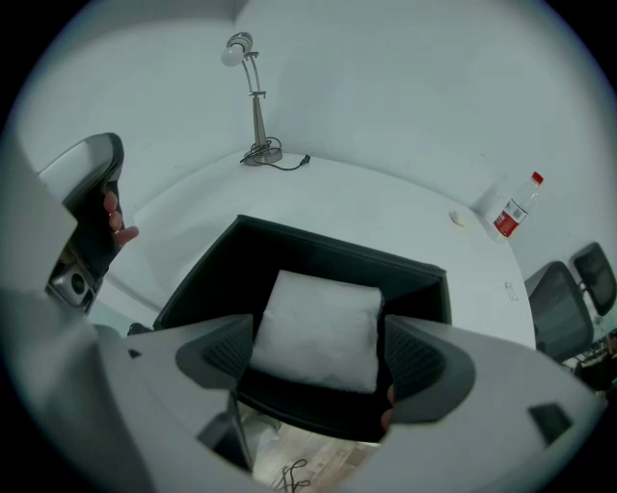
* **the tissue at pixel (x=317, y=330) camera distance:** 9.9 centimetres.
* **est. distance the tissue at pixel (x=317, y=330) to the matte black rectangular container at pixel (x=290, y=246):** 7.6 centimetres.
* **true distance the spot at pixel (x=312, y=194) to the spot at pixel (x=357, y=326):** 30.9 centimetres.
